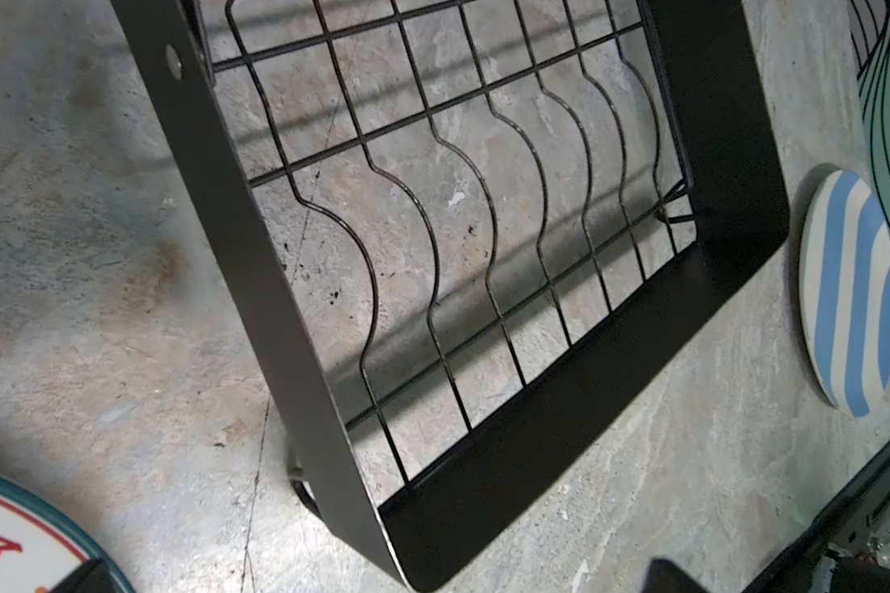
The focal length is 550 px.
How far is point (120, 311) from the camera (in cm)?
18.2
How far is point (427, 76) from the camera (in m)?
0.24
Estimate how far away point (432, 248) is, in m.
0.24
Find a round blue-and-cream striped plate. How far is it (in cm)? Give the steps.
Pixel: (849, 293)
Opposite edges: (842, 170), (856, 416)
Size in the image = sqrt((856 - 842)^2 + (416 - 170)^2) = 246 px
Real size ≈ 20.2 cm
Depth = focal length * real size / size in the image = 550 * 20.2 / 246 = 45.2 cm
